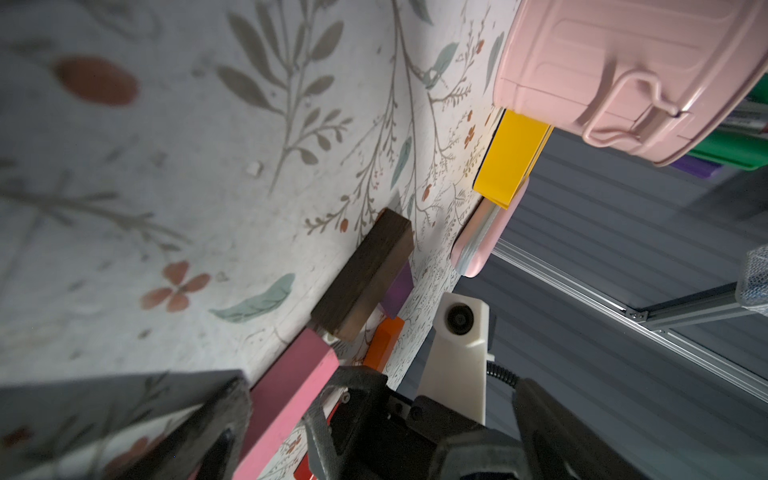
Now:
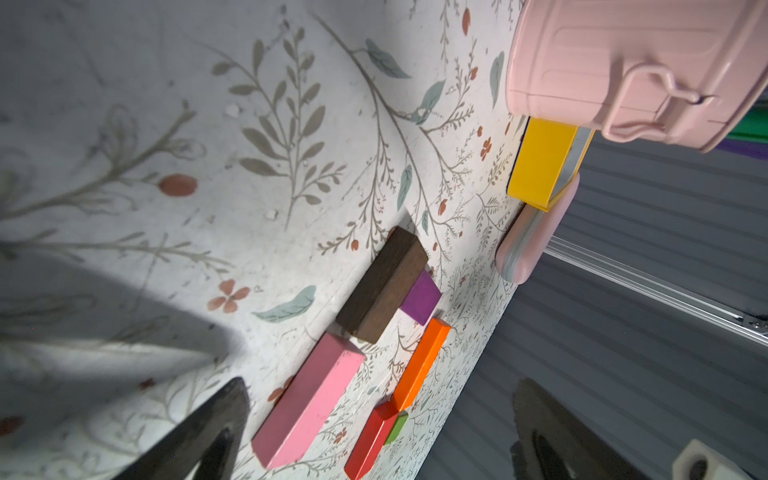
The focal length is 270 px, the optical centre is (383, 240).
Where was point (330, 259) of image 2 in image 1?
[316, 240]
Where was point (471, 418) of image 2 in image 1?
hidden
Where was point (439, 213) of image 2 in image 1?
[423, 198]
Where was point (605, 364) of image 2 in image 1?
[525, 349]
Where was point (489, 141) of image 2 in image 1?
[473, 128]
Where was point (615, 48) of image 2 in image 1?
[610, 50]
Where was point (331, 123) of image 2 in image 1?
[346, 52]
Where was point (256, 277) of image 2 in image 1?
[221, 260]
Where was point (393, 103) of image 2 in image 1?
[411, 51]
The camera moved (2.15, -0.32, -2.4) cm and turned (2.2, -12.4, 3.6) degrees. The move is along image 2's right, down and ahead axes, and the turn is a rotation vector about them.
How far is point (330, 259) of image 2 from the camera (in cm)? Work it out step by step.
In image 1: (316, 240)
Lens distortion: small
Without the rotation = (316, 240) rotated by (-2.2, 12.4, -3.6) degrees = (376, 253)
Disparity in x = 376 - 330 = 46 px
Pixels from centre = 376 - 383 = -7 px
Depth = (focal length * move right - pixels from centre * move ahead) / disparity = (270 * 2.15 - (-7) * (-2.4)) / 46 = (580.5 - 16.8) / 46 = 563.7 / 46 = 12.3 cm
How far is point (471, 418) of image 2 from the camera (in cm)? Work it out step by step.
In image 1: hidden, so can't triangulate
Depth: about 69.7 cm
